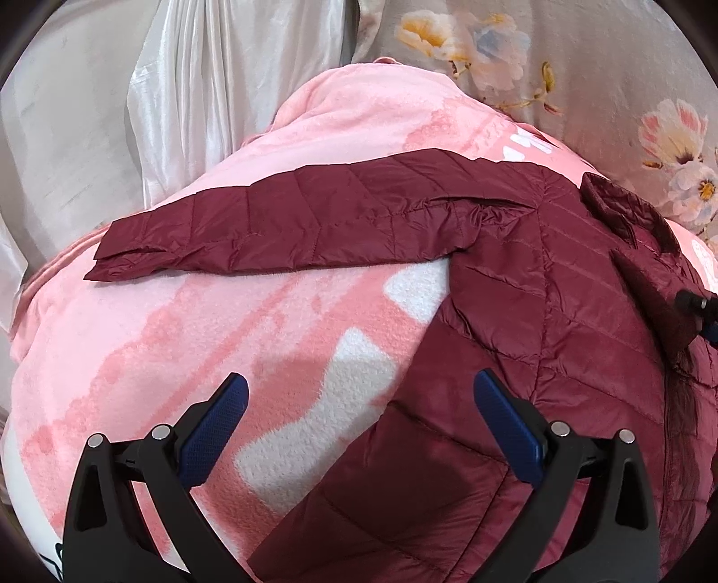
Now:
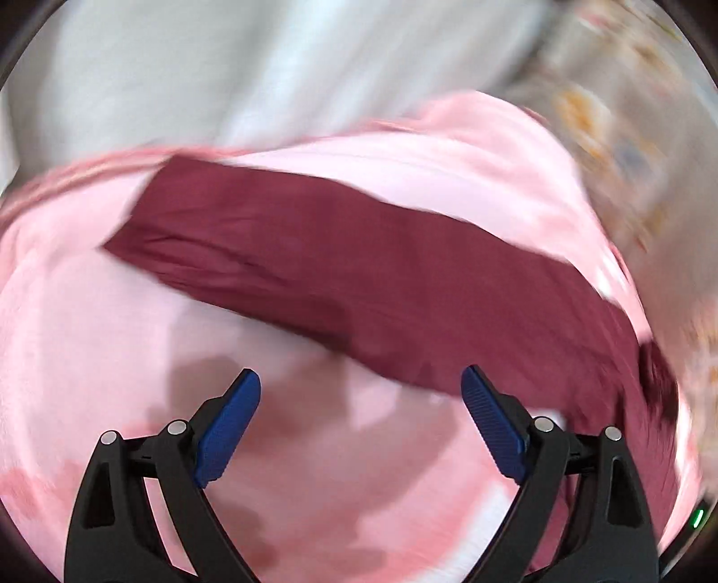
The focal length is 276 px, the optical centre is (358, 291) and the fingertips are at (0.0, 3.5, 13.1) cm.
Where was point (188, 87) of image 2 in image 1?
[109, 181]
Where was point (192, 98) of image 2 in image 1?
[113, 188]
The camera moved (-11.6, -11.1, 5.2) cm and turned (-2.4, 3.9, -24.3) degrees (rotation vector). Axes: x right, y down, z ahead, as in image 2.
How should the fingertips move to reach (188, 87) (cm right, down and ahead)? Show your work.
In image 1: (109, 181)
Lens distortion: too large to triangulate
Estimated depth ≈ 14.5 cm
Right of the camera ≈ -13.8 cm
Down from the camera ≈ -16.5 cm
Offset = (right, down, depth) − fingertips = (-13.8, -16.5, 14.5) − (0.0, 3.5, 13.1) = (-13.8, -20.0, 1.4) cm
If I closed now, would that point be between the fingertips? no
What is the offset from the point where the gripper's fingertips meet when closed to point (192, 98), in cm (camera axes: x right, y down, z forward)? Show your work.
In image 1: (113, 188)
Lens distortion: too large to triangulate
Estimated depth ≈ 15.7 cm
Right of the camera ≈ -14.0 cm
Down from the camera ≈ -16.2 cm
Offset = (right, down, depth) − fingertips = (-14.0, -16.2, 15.7) − (0.0, 3.5, 13.1) = (-14.0, -19.7, 2.6) cm
If I closed now, would that point be between the fingertips? no
